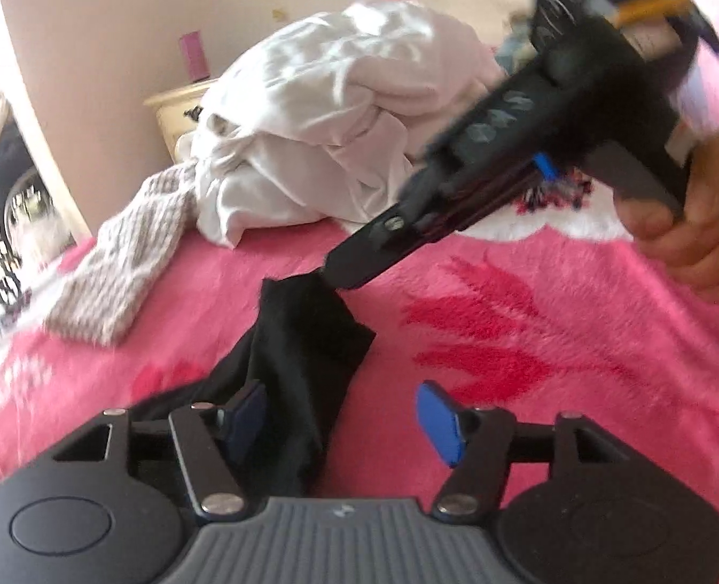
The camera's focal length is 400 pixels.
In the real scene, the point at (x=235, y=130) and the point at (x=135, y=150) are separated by 1.172m, point to point.
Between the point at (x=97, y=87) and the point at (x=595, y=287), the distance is 1.492m.
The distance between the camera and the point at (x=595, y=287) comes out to 0.243m.
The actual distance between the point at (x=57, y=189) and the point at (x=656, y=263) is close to 1.653m.
